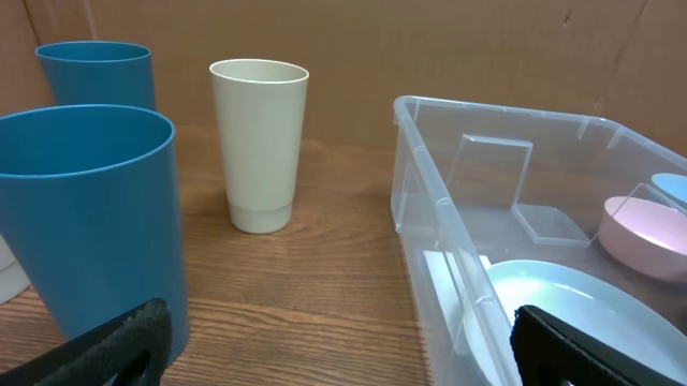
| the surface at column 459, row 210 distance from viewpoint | 456 mm. |
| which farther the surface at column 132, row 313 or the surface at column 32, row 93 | The surface at column 32, row 93. |
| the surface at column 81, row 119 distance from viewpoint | 206 mm. |
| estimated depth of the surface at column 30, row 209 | 145 mm. |
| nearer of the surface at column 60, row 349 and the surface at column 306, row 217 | The surface at column 60, row 349. |
